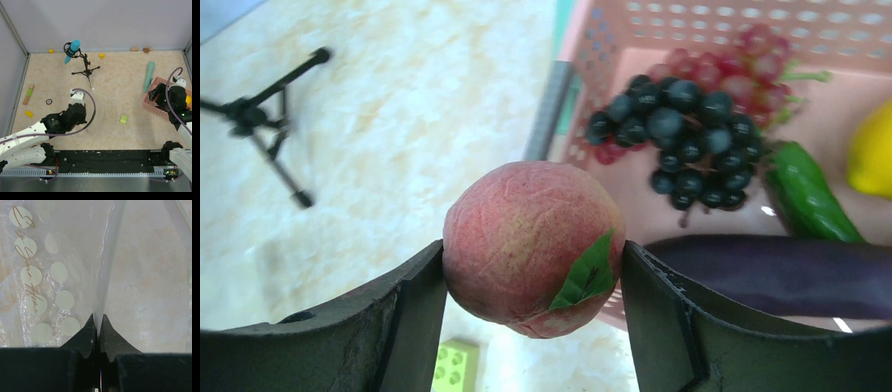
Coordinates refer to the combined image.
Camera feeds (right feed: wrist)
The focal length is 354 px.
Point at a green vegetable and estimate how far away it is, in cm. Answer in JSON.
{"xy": [808, 192], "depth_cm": 21.1}
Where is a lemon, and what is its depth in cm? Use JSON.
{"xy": [873, 150], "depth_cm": 18.8}
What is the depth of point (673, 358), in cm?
8.9
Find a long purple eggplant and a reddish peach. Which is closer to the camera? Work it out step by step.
Long purple eggplant: pixel (789, 273), depth ~ 18.6 cm
Reddish peach: pixel (522, 238), depth ~ 11.6 cm
Comparison: 11.6 < 18.6
Closer to the camera: reddish peach
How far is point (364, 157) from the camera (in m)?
0.403
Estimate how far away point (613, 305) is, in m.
0.213
